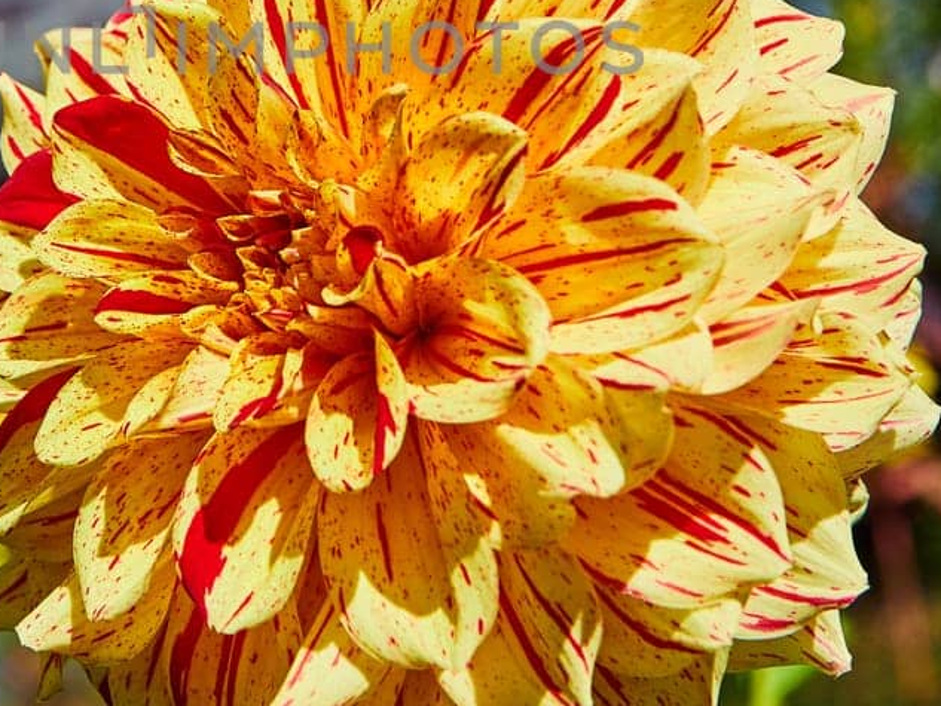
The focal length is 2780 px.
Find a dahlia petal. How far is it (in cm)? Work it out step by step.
Location: (406, 571)
Endpoints: (363, 492), (457, 662)
Size in the image = sqrt((457 - 363)^2 + (662 - 492)^2) = 194 px
True size ≈ 3.3 cm
Depth = focal length * true size / size in the image = 2780 * 3.3 / 194 = 47.3 cm
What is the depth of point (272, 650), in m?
0.478
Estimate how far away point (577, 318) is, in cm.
48.1
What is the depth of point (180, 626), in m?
0.484
